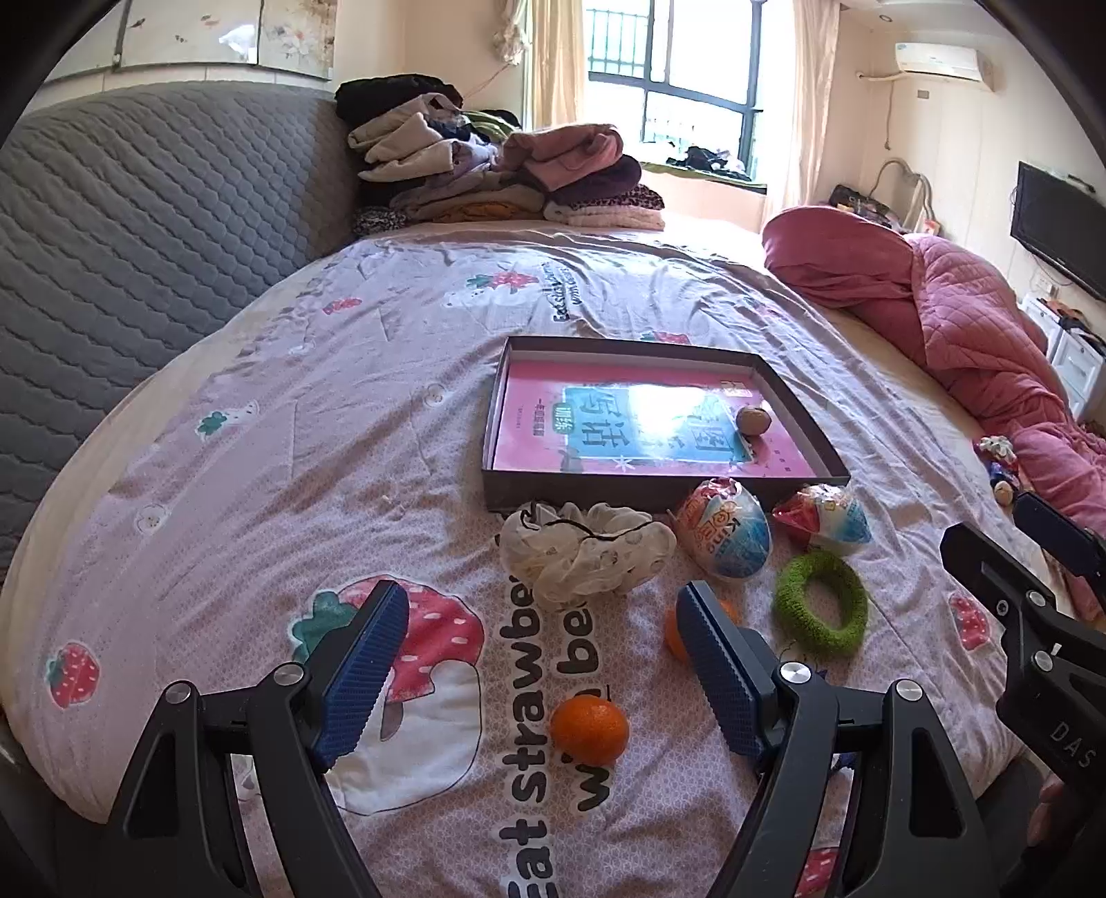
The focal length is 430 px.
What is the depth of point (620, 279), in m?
0.68
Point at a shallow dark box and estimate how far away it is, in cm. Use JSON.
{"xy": [621, 487], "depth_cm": 29.0}
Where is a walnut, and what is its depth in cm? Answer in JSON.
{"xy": [752, 418], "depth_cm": 36.3}
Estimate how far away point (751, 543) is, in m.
0.22
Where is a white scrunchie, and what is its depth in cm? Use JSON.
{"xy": [588, 552], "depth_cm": 20.6}
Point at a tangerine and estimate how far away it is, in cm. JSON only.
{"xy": [590, 728], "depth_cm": 16.8}
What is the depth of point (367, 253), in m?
0.79
